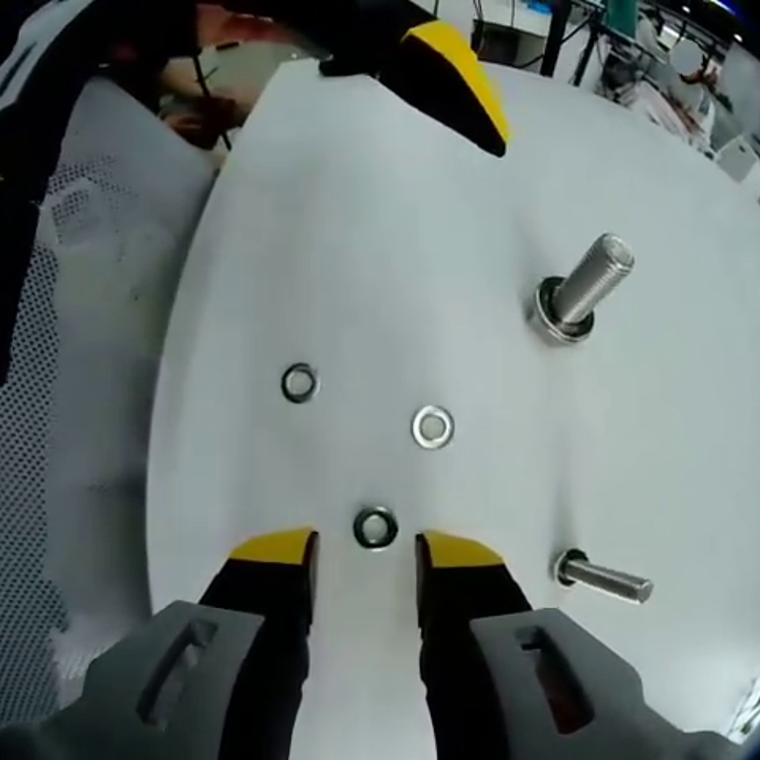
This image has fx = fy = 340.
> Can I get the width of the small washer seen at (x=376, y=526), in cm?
1.9 cm
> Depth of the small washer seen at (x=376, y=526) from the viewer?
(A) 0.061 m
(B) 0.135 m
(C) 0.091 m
(B)
